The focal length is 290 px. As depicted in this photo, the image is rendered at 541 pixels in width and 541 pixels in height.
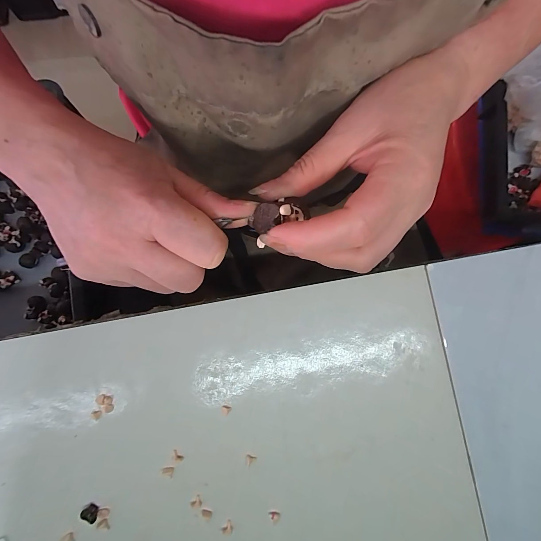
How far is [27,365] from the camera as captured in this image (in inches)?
8.59

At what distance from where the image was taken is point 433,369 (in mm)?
227

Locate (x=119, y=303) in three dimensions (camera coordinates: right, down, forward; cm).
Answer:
(-22.0, 4.9, 42.1)

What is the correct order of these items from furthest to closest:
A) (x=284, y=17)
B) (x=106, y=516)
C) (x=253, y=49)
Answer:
(x=106, y=516), (x=284, y=17), (x=253, y=49)

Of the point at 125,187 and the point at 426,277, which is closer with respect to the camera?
the point at 125,187

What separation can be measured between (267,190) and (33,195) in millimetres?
134

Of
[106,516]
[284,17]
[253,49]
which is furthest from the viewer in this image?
[106,516]

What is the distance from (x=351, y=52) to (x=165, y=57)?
0.091 meters

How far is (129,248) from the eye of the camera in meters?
0.143

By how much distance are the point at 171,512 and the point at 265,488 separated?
0.070m

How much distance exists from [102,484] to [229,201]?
0.224 m

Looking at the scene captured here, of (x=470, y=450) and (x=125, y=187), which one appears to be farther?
(x=470, y=450)

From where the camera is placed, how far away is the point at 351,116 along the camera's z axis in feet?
0.513

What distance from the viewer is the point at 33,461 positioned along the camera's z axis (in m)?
0.210

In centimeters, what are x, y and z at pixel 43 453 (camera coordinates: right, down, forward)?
(-16.6, 13.4, 21.1)

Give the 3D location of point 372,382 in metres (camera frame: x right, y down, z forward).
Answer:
(0.079, 0.087, 0.224)

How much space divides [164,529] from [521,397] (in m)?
0.287

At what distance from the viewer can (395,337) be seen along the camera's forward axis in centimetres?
22.8

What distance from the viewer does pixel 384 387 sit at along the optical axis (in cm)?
22.3

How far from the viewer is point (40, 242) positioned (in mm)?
499

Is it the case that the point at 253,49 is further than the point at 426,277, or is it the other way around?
the point at 426,277

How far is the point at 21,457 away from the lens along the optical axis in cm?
21.0

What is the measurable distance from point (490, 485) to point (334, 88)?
0.300 meters
